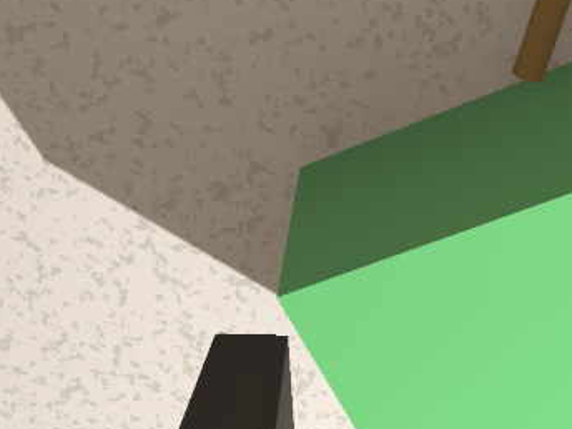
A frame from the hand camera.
Now find how far the point at (281, 77) is from the point at (150, 85).
1) 0.7 cm
2) 2.4 cm
3) 1.3 cm
Answer:
2
How much distance separates the camera from the point at (160, 137)?
1) 36.8 cm
2) 17.3 cm
Answer:
2
Work out how far the point at (373, 75) is from the camera's viewpoint.
1) 16.2 cm
2) 25.7 cm
Answer:
1
Camera-to-point at (340, 212) range?
1) 15.0 cm
2) 8.2 cm
3) 27.5 cm
Answer:
1
